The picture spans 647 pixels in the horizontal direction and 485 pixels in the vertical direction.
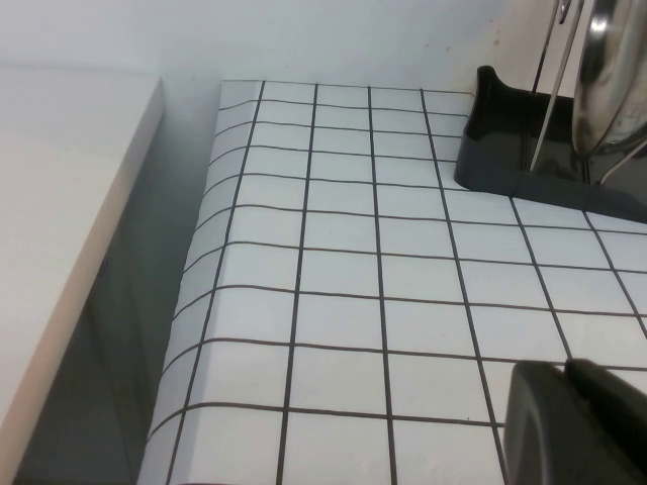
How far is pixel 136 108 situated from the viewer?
1.722 feet

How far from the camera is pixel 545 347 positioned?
34.7cm

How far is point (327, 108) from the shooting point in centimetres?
55.3

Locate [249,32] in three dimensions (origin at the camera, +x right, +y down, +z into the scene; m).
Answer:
(-0.064, -0.199, 0.560)

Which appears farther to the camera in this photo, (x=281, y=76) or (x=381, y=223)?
(x=281, y=76)

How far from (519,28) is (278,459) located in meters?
0.453

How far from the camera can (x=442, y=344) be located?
34.4 cm

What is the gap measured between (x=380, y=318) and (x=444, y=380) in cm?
5.3

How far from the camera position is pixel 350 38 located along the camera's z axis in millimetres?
565

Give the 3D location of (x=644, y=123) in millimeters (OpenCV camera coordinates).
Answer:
(222, -87, 421)

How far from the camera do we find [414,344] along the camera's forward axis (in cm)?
34.3

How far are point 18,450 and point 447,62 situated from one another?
0.477 meters

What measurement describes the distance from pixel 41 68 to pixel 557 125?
0.472m

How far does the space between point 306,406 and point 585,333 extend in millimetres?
171

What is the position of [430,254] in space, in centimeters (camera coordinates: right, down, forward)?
(7.3, 0.2, 40.3)

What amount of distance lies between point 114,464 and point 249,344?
0.487m

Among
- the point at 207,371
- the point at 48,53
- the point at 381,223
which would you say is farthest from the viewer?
the point at 48,53

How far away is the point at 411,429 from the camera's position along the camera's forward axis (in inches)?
11.83

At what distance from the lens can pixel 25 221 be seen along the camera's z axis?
15.42 inches

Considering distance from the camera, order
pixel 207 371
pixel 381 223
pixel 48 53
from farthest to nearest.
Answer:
pixel 48 53, pixel 381 223, pixel 207 371

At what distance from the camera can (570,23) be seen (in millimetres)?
555

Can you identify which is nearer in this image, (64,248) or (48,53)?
(64,248)

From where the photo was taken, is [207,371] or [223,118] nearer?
[207,371]
